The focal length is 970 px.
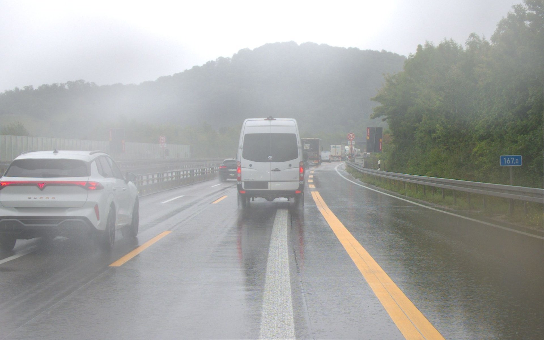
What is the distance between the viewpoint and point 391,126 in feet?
250

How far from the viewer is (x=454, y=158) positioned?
2076 inches

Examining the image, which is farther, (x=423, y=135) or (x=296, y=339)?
(x=423, y=135)

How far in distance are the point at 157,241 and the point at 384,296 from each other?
7.14 metres

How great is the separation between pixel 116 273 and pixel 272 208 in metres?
13.5

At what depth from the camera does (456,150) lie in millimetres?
55328

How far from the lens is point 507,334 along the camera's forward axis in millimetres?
23361

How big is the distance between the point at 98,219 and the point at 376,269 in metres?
4.11

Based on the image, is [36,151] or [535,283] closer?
[36,151]

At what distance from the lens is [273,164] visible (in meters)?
27.3

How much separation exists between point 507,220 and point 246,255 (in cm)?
761

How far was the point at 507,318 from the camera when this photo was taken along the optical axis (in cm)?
2348

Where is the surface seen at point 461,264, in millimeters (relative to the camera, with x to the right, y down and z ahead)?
(4667, 2387, 23720)

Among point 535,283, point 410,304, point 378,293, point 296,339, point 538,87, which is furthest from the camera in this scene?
point 538,87

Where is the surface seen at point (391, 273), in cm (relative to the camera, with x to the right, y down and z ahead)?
(158, 138, 1262)

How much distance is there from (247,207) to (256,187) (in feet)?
2.16

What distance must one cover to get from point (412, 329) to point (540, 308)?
1569cm

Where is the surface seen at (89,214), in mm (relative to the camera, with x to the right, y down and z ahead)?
(-2610, 689, 14020)

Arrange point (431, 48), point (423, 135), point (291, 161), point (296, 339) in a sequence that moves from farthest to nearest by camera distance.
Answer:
1. point (431, 48)
2. point (423, 135)
3. point (291, 161)
4. point (296, 339)

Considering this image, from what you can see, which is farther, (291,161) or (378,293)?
(291,161)

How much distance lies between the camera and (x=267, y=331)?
8421mm

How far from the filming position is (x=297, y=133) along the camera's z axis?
89.9 feet

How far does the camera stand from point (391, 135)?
250 feet
